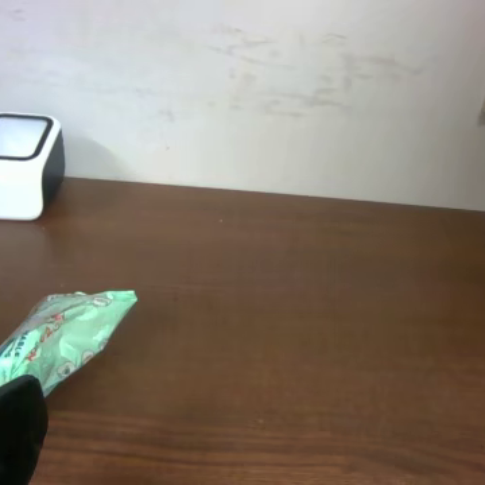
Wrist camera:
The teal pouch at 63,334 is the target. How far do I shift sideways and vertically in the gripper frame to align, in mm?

left by 132 mm; down by 105 mm

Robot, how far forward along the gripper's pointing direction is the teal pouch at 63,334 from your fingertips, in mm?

around 164 mm

